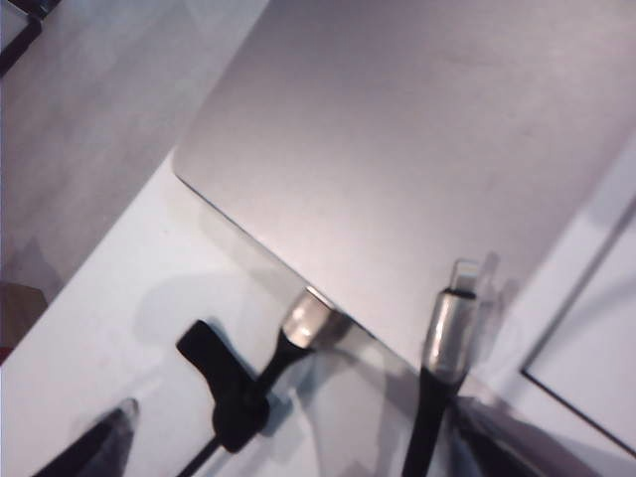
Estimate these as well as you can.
1. Tell me how far into the scene point (x=590, y=119) sits, measured from the camera. No need to be exact.
0.11 meters
2. Range to point (x=233, y=46)? No need to be exact.
1.27 meters
3. How far does point (x=277, y=461) lie from the point of view of this shot? No need to be exact.
0.14 meters
4. Judging by depth only, is point (x=137, y=413) nearer to the viewer than point (x=483, y=346)? Yes or no?
no
5. Along the viewing direction, how far away is point (x=533, y=251)? No need to be exact.
0.10 meters
6. I'm wondering how far point (x=221, y=256) is from point (x=137, y=413). No need to be exact.
0.07 meters
7. What's the depth of point (x=221, y=256) in this frame? No need to be exact.
0.17 meters
